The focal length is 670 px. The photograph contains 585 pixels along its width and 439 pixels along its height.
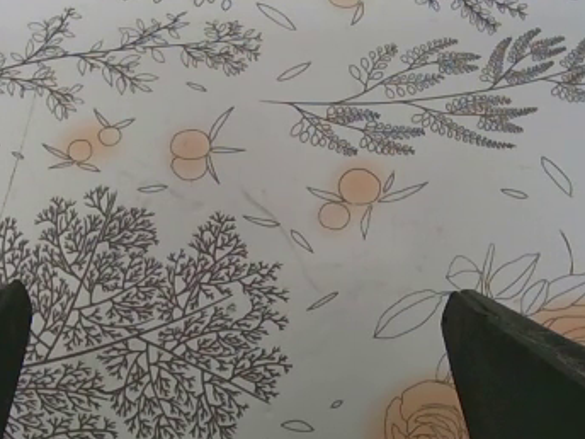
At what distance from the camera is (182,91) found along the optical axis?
188mm

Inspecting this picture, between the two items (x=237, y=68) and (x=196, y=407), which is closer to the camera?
(x=196, y=407)

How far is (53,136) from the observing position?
0.592 feet

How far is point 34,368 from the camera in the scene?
164 millimetres

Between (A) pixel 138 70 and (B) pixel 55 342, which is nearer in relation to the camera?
(B) pixel 55 342

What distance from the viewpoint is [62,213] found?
0.17 metres

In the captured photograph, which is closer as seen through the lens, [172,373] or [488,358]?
[488,358]

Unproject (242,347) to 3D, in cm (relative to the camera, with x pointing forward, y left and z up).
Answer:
(17.0, 1.3, -3.3)

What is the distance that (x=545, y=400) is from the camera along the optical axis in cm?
10.3

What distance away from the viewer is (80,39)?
0.19 m

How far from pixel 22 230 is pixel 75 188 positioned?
1.8 centimetres

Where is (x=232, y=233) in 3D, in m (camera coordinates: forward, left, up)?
(0.178, 0.016, -0.004)

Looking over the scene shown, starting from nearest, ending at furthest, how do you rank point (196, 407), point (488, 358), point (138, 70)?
point (488, 358) → point (196, 407) → point (138, 70)

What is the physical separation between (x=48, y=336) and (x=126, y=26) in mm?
91

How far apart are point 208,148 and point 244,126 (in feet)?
0.04

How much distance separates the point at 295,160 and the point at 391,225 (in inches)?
1.25

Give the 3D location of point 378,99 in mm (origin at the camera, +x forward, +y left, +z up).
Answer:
(193, -24, 34)

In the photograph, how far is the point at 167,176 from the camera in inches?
7.11

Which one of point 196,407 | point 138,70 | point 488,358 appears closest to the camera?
point 488,358

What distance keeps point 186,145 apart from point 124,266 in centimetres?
3.7

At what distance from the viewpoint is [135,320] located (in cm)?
17.0

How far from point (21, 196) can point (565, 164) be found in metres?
0.15

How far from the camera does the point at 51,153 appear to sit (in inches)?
7.05
